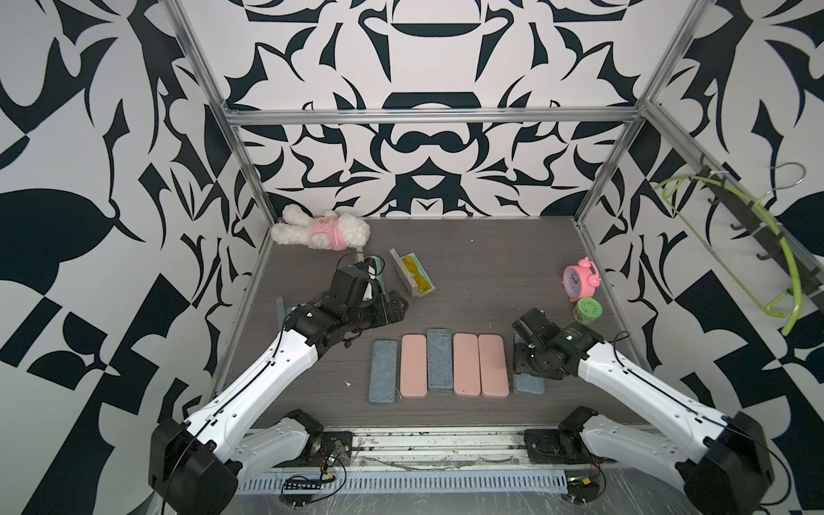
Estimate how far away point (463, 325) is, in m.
0.943
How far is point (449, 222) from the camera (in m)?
1.245
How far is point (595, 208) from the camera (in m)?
1.195
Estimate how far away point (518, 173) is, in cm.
113.2
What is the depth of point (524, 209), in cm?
124.7
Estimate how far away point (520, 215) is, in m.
1.264
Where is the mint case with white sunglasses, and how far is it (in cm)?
(439, 341), 88.8 cm
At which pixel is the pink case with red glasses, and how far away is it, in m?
(413, 347), 0.877 m
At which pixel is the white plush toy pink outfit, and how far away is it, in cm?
(340, 231), 107.1 cm
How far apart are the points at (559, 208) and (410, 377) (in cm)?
84.9
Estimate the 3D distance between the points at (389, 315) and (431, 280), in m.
0.373
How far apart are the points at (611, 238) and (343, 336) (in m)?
0.970
